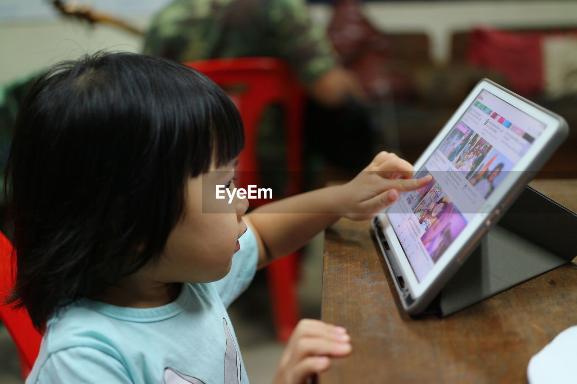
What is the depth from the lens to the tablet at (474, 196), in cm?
49.4
